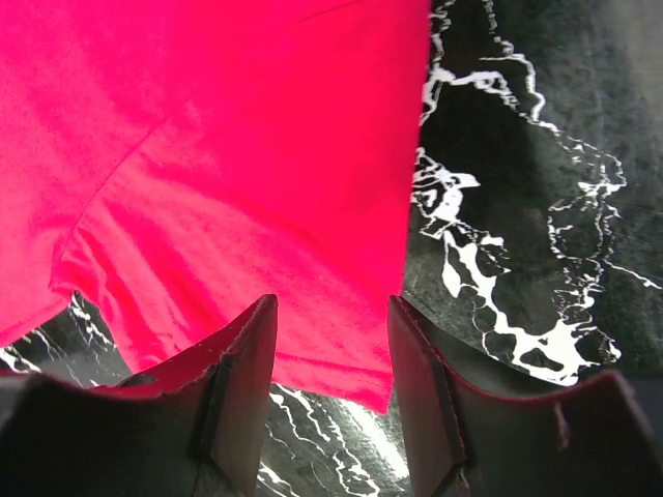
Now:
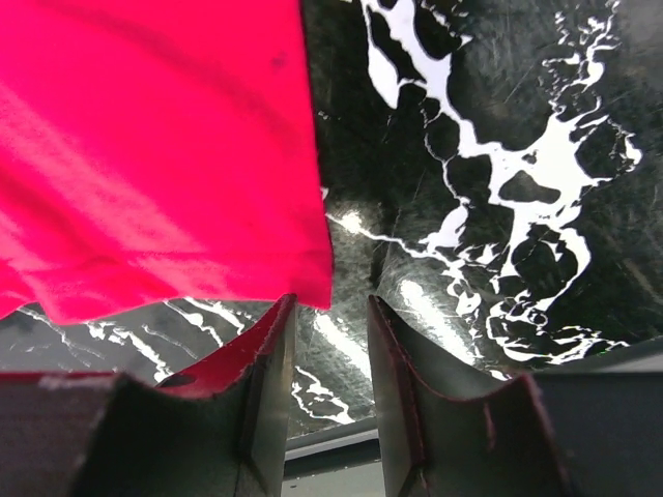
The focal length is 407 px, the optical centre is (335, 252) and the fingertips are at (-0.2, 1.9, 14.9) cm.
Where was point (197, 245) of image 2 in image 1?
[298, 352]
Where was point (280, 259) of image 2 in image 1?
[355, 371]
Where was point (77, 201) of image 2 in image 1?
[224, 309]
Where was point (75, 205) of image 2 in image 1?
[221, 311]
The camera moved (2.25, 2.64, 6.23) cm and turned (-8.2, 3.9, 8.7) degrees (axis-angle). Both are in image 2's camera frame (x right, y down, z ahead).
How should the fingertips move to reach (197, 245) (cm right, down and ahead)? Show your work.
In image 1: (298, 352)
Lens distortion: small
Without the rotation = (298, 352) rotated by (8.2, -3.9, -8.7) degrees = (282, 299)
Parallax in x = 282 - 197 = 85 px
Pixels from centre = 282 - 335 = -53 px
Depth = (focal length * move right - pixels from centre * move ahead) / parallax = (407 * 2.25 - (-53) * 6.23) / 85 = (915.75 - (-330.19)) / 85 = 1245.94 / 85 = 14.7 cm
Right of the camera = (x - centre x) * depth / focal length = (197 - 335) * 14.7 / 407 = -5.0 cm
Down from the camera = (y - centre y) * depth / focal length = (245 - 252) * 14.7 / 407 = -0.3 cm
From the fingertips = (right, down, depth) - fingertips = (-5.0, -0.3, 14.7) - (-0.2, 1.9, 14.9) = (-4.8, -2.2, -0.2) cm
Between the fingers? no
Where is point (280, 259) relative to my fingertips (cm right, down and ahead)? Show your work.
In image 1: (355, 371)
Lens distortion: small
Without the rotation = (355, 371) rotated by (8.2, -3.9, -8.7) degrees = (340, 308)
Parallax in x = 340 - 280 = 60 px
Pixels from centre = 340 - 335 = 5 px
Depth = (focal length * move right - pixels from centre * move ahead) / parallax = (407 * 2.25 - 5 * 6.23) / 60 = (915.75 - 31.15) / 60 = 884.6 / 60 = 14.7 cm
Right of the camera = (x - centre x) * depth / focal length = (280 - 335) * 14.7 / 407 = -2.0 cm
Down from the camera = (y - centre y) * depth / focal length = (259 - 252) * 14.7 / 407 = 0.3 cm
From the fingertips = (right, down, depth) - fingertips = (-2.0, 0.3, 14.7) - (-0.2, 1.9, 14.9) = (-1.8, -1.6, -0.2) cm
Between the fingers? maybe
